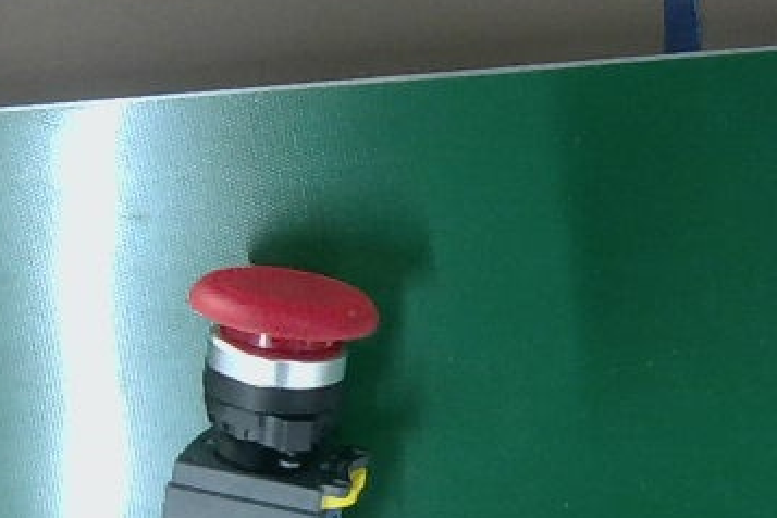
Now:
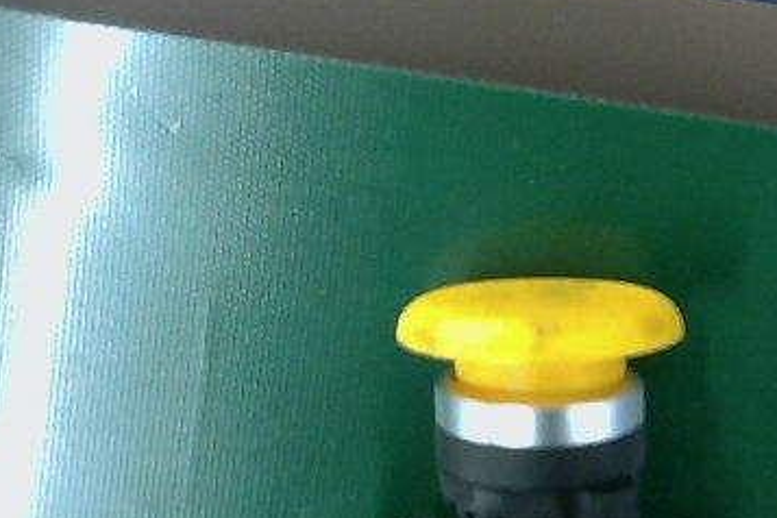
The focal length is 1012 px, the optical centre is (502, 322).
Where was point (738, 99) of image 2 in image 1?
[511, 30]
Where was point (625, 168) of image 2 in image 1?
[385, 124]
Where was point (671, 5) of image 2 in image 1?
out of view
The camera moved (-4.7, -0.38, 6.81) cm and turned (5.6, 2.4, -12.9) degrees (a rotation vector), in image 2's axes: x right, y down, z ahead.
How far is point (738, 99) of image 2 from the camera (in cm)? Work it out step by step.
Same point in image 1: (511, 30)
Lens distortion: small
With the camera's turn undone = (511, 30) rotated by (-5.6, -2.4, 12.9) degrees = (522, 138)
Disparity in x = 522 - 738 = -216 px
Pixels from centre = 522 - 502 = 20 px
Depth = (focal length × move right - pixels from centre × move ahead) / disparity = (1012 × (-4.7) - 20 × 6.81) / (-216) = (-4756.4 - 136.2) / (-216) = -4892.6 / (-216) = 22.7 cm
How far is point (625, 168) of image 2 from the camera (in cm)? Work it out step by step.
Same point in image 1: (385, 124)
Lens distortion: small
With the camera's turn undone = (385, 124) rotated by (-5.6, -2.4, 12.9) degrees = (380, 198)
Disparity in x = 380 - 625 = -245 px
Pixels from centre = 380 - 502 = -122 px
Depth = (focal length × move right - pixels from centre × move ahead) / disparity = (1012 × (-4.7) - (-122) × 6.81) / (-245) = (-4756.4 - (-830.82)) / (-245) = -3925.58 / (-245) = 16.0 cm
